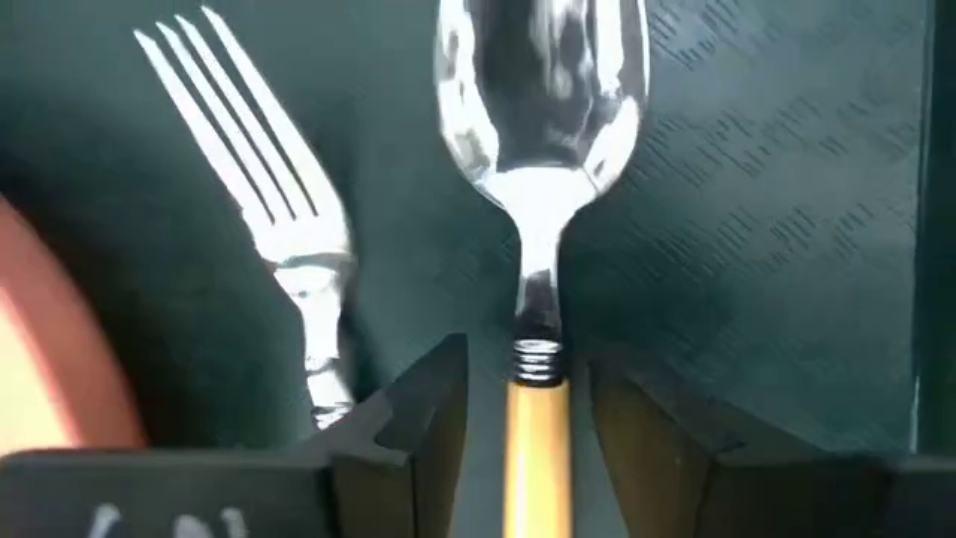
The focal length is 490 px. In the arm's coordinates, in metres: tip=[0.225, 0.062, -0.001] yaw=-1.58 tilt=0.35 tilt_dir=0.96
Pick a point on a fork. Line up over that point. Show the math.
Fork: at (284, 224)
Spot straight below the gripper: (531, 356)
Offset right in the picture ≈ -0.065 m
Offset up in the picture ≈ 0.027 m
Picture right, in the arm's axes = (cos(yaw), sin(yaw)) = (cos(-1.58), sin(-1.58)) = (-0.009, -1.000)
Picture up, in the arm's axes = (-sin(yaw), cos(yaw)) = (1.000, -0.009)
Move = offset right × picture right + offset up × picture up = -0.065 × (-0.009, -1.000) + 0.027 × (1.000, -0.009) = (0.028, 0.065) m
Goal = tip + move = (0.225, 0.062) + (0.028, 0.065) = (0.253, 0.127) m
Length of the move = √(0.028² + 0.065²) = 0.071 m
Lined up to begin with (within 0.02 m)? 0.071 ≥ 0.02, so no
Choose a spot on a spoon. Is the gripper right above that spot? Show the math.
Spoon: at (541, 90)
Spot straight below the gripper: (531, 356)
Offset right in the picture ≈ 0.001 m
Offset up in the picture ≈ 0.055 m
Picture right, in the arm's axes = (cos(yaw), sin(yaw)) = (cos(-1.58), sin(-1.58)) = (-0.009, -1.000)
Picture up, in the arm's axes = (-sin(yaw), cos(yaw)) = (1.000, -0.009)
Move = offset right × picture right + offset up × picture up = 0.001 × (-0.009, -1.000) + 0.055 × (1.000, -0.009) = (0.055, -0.001) m
Goal = tip + move = (0.225, 0.062) + (0.055, -0.001) = (0.280, 0.061) m
Length of the move = √(0.055² + (-0.001)²) = 0.055 m
Lined up (within 0.02 m)? 0.055 ≥ 0.02, so no
